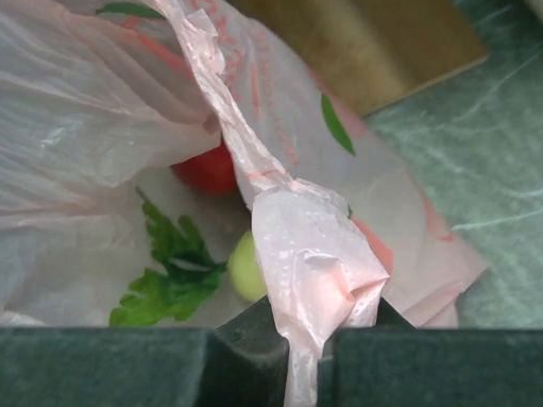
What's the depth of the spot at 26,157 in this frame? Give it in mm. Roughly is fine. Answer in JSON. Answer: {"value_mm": 281}
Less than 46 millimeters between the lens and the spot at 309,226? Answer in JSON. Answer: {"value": false}
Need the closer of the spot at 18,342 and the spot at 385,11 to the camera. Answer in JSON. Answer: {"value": "spot at 18,342"}
